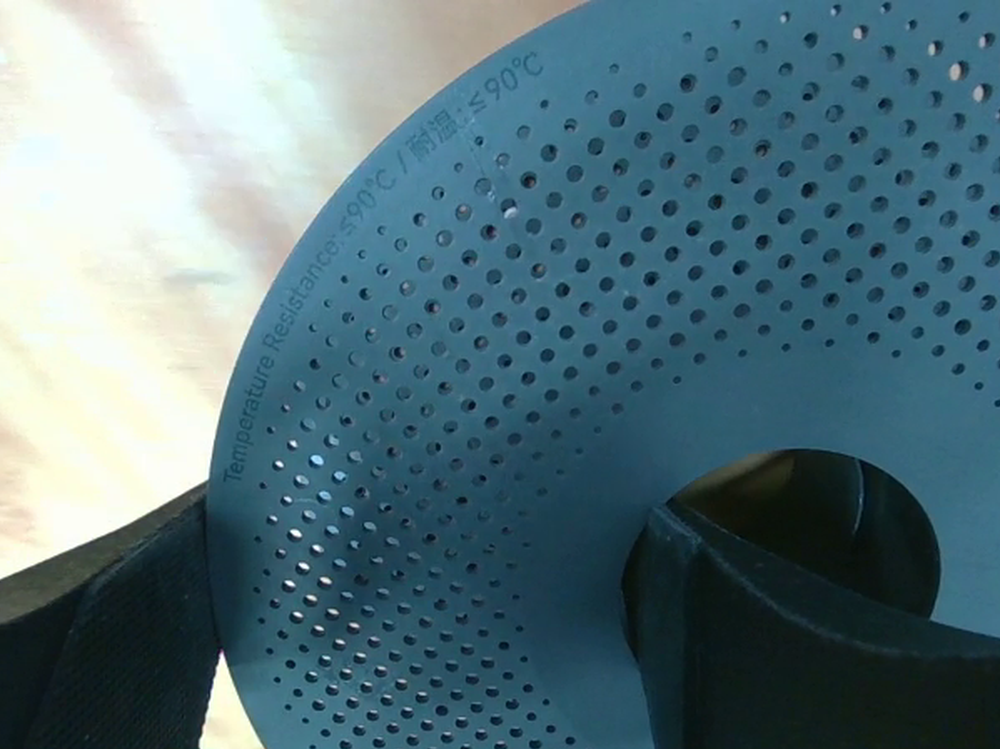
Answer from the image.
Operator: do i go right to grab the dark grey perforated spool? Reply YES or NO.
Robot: YES
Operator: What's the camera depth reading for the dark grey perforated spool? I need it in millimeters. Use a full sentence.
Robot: The depth of the dark grey perforated spool is 101mm.
